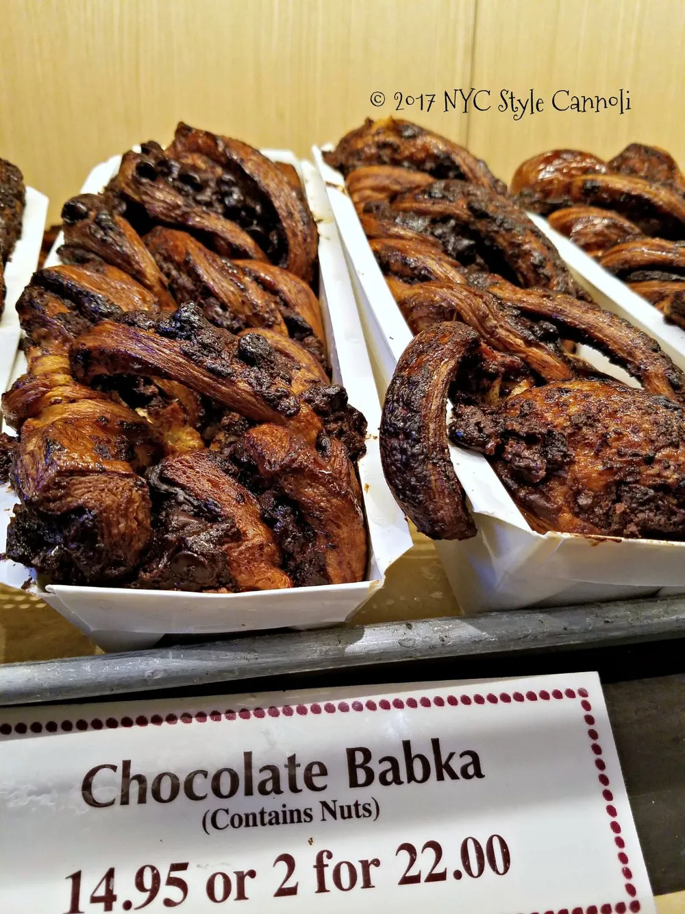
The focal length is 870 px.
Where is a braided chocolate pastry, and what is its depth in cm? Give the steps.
Location: (219, 198)
Edges: (125, 158), (316, 238)
Apparent size = √((316 - 125)² + (238 - 158)²) = 207 px
Actual size ≈ 10.5 cm
Depth = focal length × actual size / apparent size = 870 × 10.5 / 207 = 44.1 cm
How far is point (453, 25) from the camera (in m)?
0.61
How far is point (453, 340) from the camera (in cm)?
34.2
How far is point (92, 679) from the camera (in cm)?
30.0
